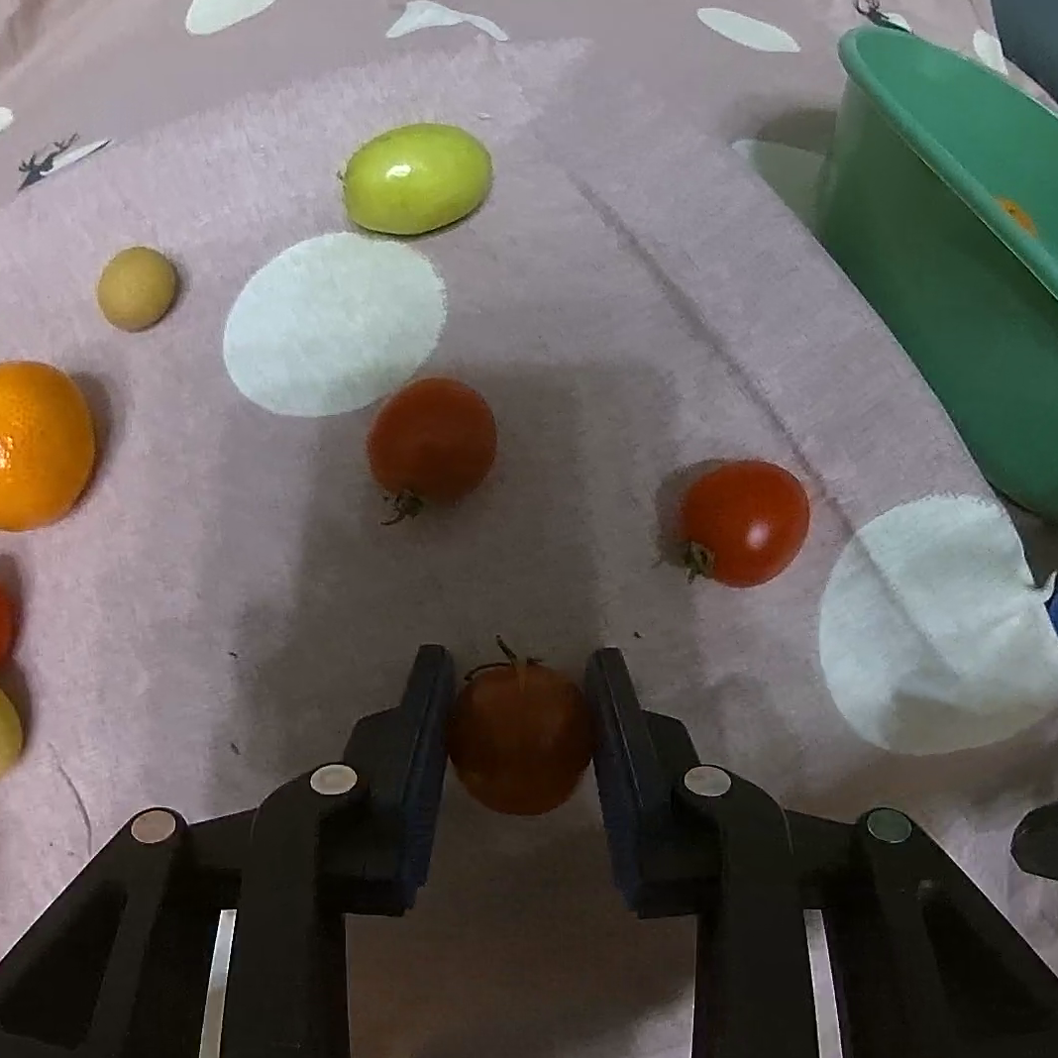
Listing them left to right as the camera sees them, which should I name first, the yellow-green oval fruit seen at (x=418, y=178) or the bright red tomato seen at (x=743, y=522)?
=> The yellow-green oval fruit.
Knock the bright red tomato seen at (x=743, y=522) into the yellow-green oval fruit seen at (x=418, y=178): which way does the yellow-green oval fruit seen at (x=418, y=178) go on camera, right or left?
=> Left.
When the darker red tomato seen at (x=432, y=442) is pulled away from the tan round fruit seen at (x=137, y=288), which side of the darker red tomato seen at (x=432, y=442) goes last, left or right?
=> Left.
